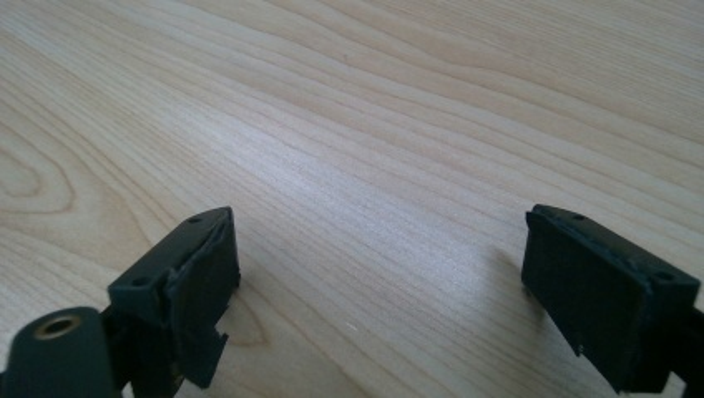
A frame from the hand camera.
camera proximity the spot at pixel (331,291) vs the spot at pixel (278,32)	spot at pixel (331,291)
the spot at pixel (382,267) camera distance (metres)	0.106
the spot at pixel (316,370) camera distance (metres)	0.093
